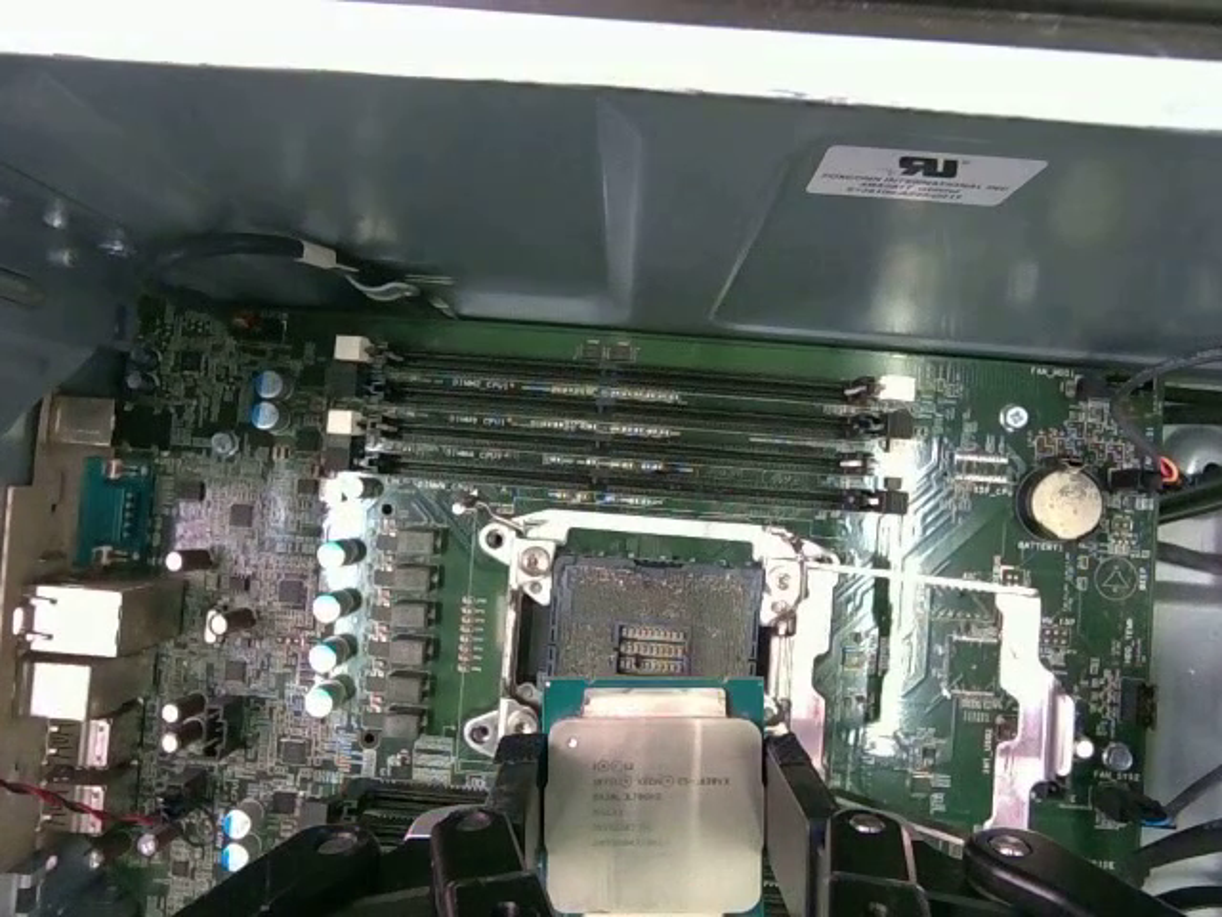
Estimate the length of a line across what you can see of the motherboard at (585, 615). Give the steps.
Real size ≈ 28.0 cm
Edges: (185, 608), (1151, 626)
Size in the image = √((1151 − 185)² + (626 − 608)²) = 966 px
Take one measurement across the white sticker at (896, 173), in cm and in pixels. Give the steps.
Real size ≈ 3.0 cm
Edges: (817, 168), (1025, 183)
Size in the image = √((1025 − 817)² + (183 − 168)²) = 209 px
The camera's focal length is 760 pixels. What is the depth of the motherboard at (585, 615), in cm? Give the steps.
Depth = focal length × real size ÷ size in the image = 760 × 28.0 ÷ 966 = 22.0 cm
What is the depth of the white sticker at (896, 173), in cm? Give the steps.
Depth = focal length × real size ÷ size in the image = 760 × 3.0 ÷ 209 = 10.9 cm
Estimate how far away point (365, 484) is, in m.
0.216
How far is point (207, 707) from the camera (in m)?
0.208
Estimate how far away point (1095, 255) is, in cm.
13.5
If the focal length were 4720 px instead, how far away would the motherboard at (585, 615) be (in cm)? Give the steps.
Depth = focal length × real size ÷ size in the image = 4720 × 28.0 ÷ 966 = 136.8 cm
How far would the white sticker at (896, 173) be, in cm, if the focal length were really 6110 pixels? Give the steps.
Depth = focal length × real size ÷ size in the image = 6110 × 3.0 ÷ 209 = 87.7 cm
